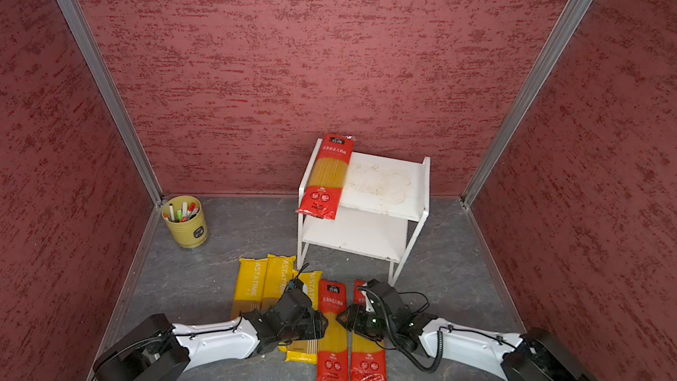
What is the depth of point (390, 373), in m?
0.836
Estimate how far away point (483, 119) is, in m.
1.017
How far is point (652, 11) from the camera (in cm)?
62.1
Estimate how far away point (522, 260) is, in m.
0.977
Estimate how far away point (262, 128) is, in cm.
103.7
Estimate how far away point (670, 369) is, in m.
0.589
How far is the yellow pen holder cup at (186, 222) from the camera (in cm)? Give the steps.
Edge pixels: (174, 197), (199, 246)
Actual size: about 17.1 cm
Apparent size = sqrt((199 - 174)^2 + (246 - 197)^2) = 55 px
Focal length: about 320 px
Depth = focal length * actual size / apparent size = 320 * 17.1 / 55 = 99.5 cm
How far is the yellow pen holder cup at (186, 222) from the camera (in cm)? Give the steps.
Edge pixels: (169, 230), (203, 213)
Actual size: about 12.1 cm
Apparent size = sqrt((203 - 169)^2 + (230 - 213)^2) = 38 px
Depth = focal length * actual size / apparent size = 320 * 12.1 / 38 = 101.9 cm
